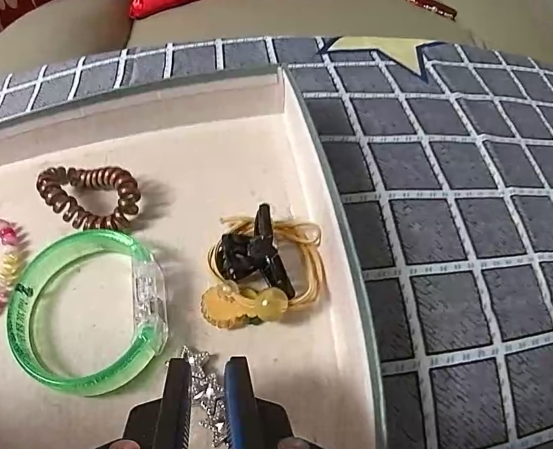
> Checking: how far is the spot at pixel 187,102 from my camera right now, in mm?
223
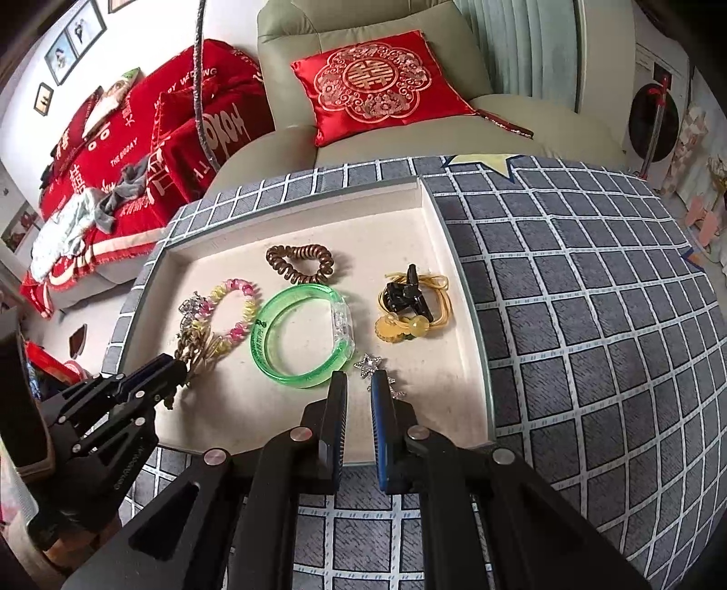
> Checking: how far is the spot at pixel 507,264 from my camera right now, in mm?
194
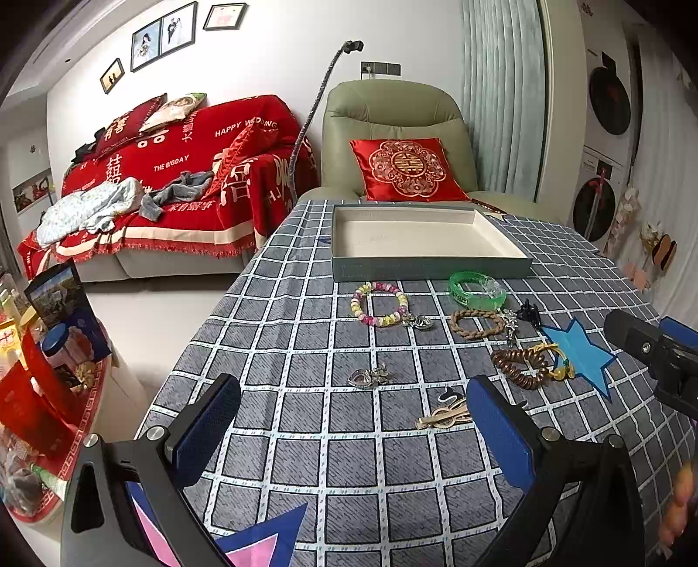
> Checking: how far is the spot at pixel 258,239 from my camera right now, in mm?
952
